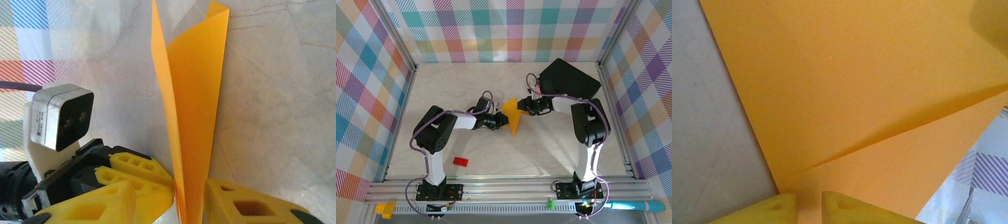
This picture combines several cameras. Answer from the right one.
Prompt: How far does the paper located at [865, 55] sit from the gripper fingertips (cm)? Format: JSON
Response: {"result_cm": 5.6}

